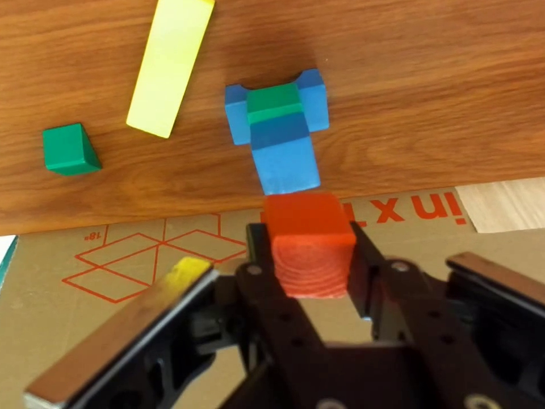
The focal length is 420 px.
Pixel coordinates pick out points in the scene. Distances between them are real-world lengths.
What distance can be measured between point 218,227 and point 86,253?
114 millimetres

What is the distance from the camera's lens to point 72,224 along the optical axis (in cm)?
33.7

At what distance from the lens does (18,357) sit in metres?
0.287

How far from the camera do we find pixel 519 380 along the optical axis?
0.117 metres

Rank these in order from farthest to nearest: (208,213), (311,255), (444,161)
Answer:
(208,213) > (444,161) > (311,255)

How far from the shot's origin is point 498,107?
29.2cm

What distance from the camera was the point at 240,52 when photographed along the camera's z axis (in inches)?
10.24

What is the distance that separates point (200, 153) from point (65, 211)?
12.7 cm

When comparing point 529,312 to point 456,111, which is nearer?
point 529,312

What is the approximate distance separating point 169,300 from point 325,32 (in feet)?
0.675

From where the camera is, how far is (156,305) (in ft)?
0.345

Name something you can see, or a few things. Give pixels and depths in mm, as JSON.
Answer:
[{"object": "orange block", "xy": [310, 245], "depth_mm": 150}]

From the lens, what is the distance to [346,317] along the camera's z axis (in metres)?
0.293

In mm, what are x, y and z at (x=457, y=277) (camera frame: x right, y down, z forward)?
(54, 22, 128)

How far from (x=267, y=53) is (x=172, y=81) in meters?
0.062

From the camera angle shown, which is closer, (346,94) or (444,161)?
(346,94)

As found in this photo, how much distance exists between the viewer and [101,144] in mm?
294

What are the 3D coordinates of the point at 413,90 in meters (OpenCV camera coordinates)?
(0.091, -0.075, 0.281)
